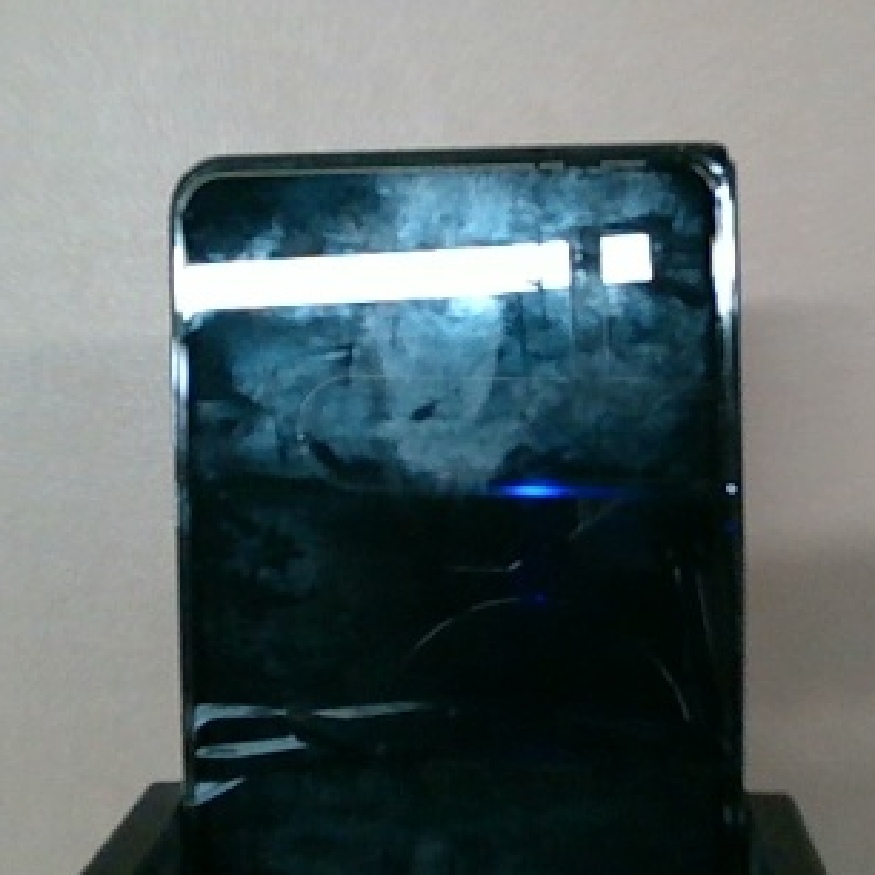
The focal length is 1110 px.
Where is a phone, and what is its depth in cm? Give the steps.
Pixel: (453, 364)
Opposite edges: (184, 636), (741, 625)
Size in the image = √((741 - 184)² + (636 - 625)²) = 557 px
Actual size ≈ 7.0 cm
Distance from the camera = focal length · actual size / size in the image = 1110 · 7.0 / 557 = 13.9 cm
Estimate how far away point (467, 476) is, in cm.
13.7
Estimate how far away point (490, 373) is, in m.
0.136
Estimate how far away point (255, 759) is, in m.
0.140
